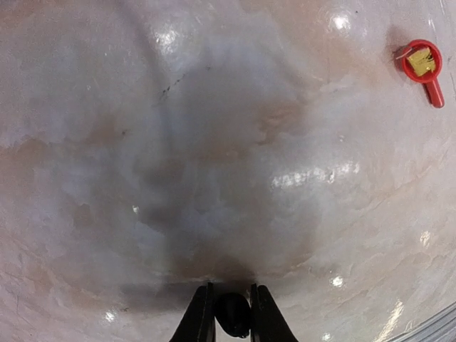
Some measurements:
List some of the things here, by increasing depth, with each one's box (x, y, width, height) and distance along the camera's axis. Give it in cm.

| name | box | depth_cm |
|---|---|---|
| yellow sponge piece | [407, 48, 29, 28] | 6.0 |
| red measuring scoop | [401, 39, 44, 69] | 6.4 |

